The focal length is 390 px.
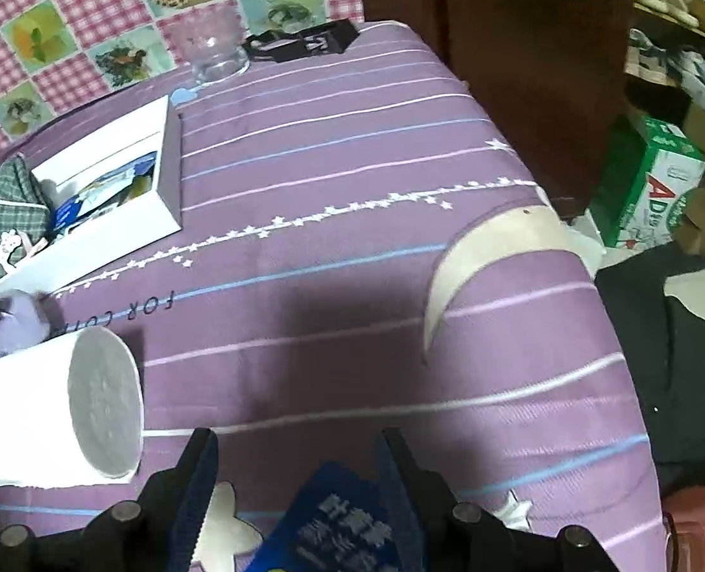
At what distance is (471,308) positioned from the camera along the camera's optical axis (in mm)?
194

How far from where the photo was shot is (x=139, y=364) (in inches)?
7.80

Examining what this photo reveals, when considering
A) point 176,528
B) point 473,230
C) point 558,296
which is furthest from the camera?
point 473,230

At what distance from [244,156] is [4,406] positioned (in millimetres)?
255

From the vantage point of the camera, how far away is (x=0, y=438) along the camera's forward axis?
122 millimetres

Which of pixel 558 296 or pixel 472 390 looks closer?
pixel 472 390

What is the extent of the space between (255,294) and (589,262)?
3.052 ft

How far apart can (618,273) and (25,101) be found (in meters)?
1.348

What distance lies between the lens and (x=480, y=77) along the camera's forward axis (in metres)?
0.581

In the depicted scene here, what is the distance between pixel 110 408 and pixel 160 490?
0.104 m

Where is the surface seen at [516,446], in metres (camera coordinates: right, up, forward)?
(0.074, -0.067, 0.151)

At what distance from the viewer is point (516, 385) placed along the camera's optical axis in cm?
16.7

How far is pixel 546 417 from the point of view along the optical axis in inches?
6.14

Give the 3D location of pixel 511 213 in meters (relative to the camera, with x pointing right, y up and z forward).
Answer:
(0.100, 0.047, 0.229)

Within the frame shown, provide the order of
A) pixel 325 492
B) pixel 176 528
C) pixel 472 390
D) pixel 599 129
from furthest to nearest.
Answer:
pixel 599 129 > pixel 472 390 > pixel 325 492 > pixel 176 528

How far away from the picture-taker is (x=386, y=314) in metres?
0.198

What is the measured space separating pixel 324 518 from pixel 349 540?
1.5 cm

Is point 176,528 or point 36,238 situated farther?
point 36,238

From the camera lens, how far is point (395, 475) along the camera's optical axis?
0.093 m

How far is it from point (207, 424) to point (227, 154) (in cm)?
23.2

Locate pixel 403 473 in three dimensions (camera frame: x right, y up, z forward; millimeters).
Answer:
(14, -47, 91)

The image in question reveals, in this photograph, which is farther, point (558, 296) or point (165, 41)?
point (165, 41)

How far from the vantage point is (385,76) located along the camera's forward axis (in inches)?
14.21
